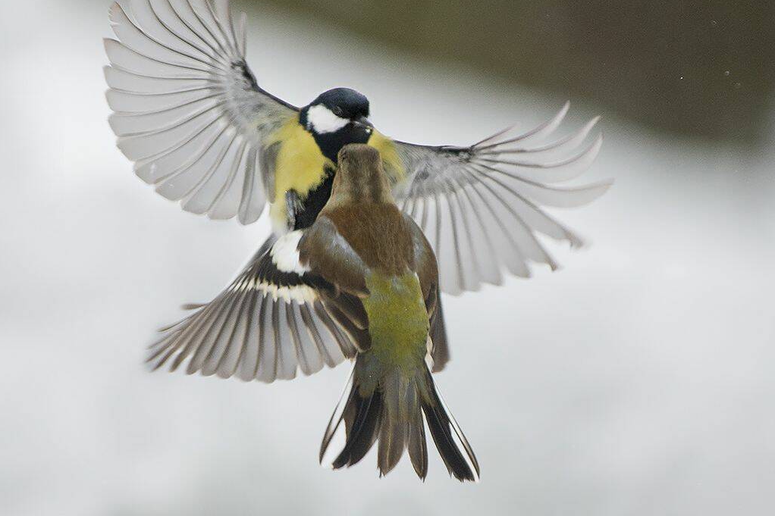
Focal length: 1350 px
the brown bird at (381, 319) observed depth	59 cm
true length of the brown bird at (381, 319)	15 cm
